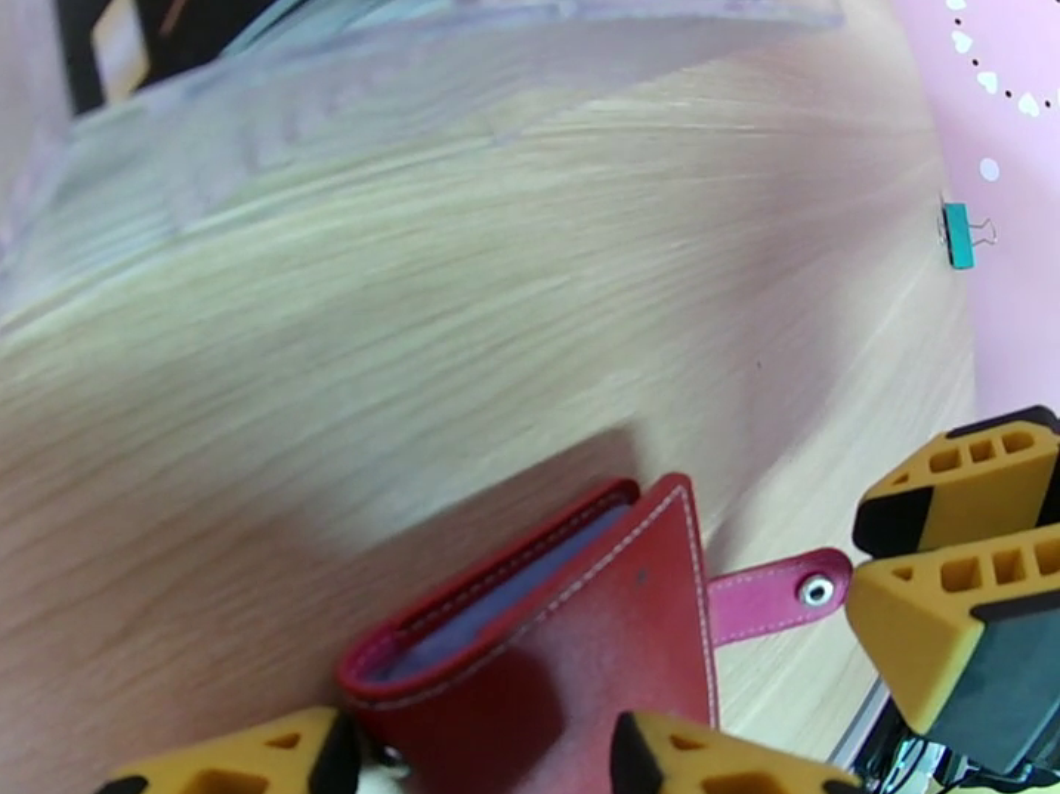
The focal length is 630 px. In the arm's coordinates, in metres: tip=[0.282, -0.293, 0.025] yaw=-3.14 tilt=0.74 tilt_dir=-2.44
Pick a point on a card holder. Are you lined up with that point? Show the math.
Card holder: at (497, 683)
Spot straight below the gripper: (484, 736)
Offset right in the image: about 0.002 m
Offset up in the image: about 0.010 m
Image right, in the arm's axes = (cos(yaw), sin(yaw)) = (cos(-3.14), sin(-3.14)) = (-1.000, -0.002)
Image up, in the arm's axes = (-sin(yaw), cos(yaw)) = (0.002, -1.000)
Move = offset right * image right + offset up * image up = 0.002 * (-1.000, -0.002) + 0.010 * (0.002, -1.000) = (-0.002, -0.010) m
Goal = tip + move = (0.282, -0.293) + (-0.002, -0.010) = (0.280, -0.303) m
Length of the move = sqrt((-0.002)^2 + (-0.010)^2) = 0.010 m
Lined up (within 0.02 m)? 0.010 < 0.02, so yes
